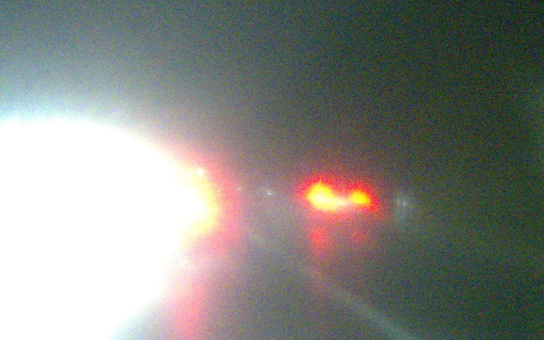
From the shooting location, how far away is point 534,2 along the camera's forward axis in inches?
1074

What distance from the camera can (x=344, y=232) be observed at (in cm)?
5072

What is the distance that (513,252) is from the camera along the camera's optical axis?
2727 cm

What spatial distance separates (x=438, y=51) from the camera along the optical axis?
27.6 metres

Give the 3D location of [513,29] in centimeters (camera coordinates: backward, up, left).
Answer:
(-2734, 239, -414)

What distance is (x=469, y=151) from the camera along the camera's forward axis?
27.4m

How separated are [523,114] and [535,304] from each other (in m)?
3.25

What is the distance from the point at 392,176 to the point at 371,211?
4.30 meters

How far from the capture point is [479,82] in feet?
89.9

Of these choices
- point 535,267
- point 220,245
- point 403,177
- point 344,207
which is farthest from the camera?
point 403,177

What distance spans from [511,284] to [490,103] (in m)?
3.11

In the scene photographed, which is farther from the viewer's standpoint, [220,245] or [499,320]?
[499,320]

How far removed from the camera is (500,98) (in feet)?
90.1

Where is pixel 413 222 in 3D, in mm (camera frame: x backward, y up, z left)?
(-54831, -1797, -4879)

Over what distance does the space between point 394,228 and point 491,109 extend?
27572 mm

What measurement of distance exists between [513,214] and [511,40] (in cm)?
299

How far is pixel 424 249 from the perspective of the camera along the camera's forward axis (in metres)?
54.8

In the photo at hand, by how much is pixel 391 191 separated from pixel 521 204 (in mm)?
27390

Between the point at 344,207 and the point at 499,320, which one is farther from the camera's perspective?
the point at 344,207

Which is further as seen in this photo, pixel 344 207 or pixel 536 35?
pixel 344 207

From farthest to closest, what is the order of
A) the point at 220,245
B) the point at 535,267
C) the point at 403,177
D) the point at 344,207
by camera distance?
1. the point at 403,177
2. the point at 344,207
3. the point at 535,267
4. the point at 220,245

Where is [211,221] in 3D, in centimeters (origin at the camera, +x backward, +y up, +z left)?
(-2508, -82, 96)

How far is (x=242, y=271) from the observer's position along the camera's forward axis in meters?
25.1
